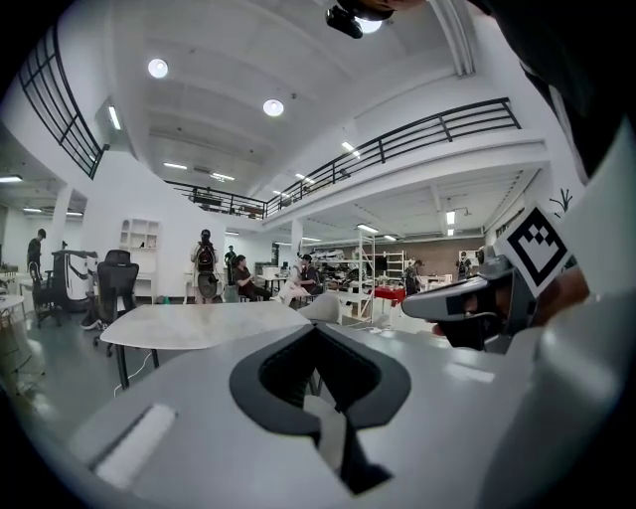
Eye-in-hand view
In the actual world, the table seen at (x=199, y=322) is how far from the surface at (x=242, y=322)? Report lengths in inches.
10.2 in
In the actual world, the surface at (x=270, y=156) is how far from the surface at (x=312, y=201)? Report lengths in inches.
152.8 in
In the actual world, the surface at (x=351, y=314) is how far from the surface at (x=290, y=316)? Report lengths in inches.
94.1 in
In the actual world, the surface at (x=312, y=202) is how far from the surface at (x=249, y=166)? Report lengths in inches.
185.5 in
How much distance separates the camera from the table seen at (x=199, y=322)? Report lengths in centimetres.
69.0 cm
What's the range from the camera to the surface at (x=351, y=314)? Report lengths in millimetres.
2992 mm
